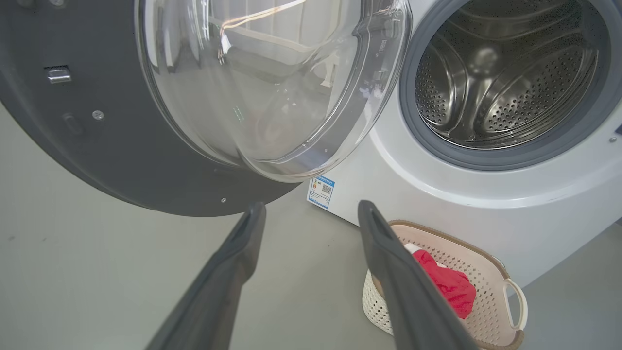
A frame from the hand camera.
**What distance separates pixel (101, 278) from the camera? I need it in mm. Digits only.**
453

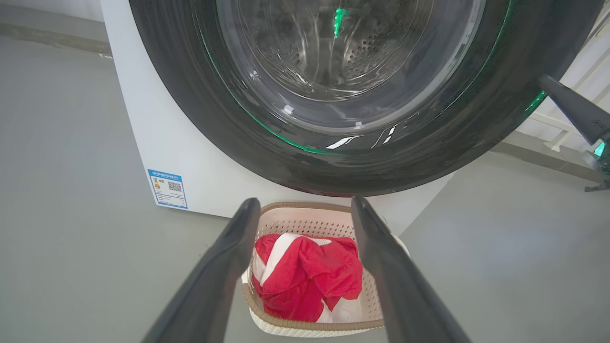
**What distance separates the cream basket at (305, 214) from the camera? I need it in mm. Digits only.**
497

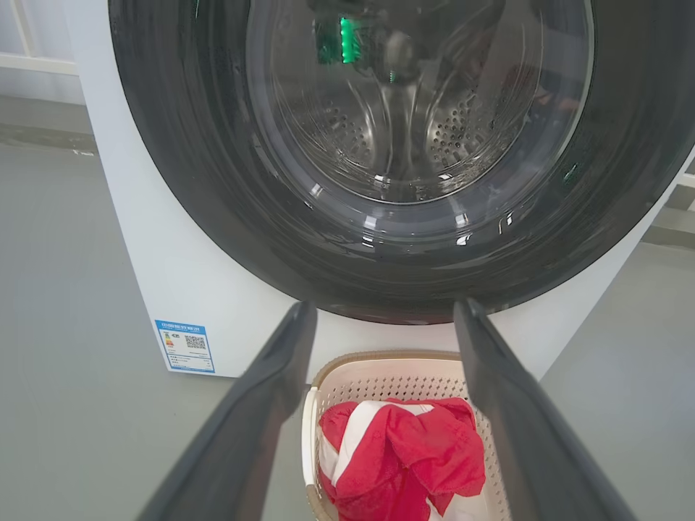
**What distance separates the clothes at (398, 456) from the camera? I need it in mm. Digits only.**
390

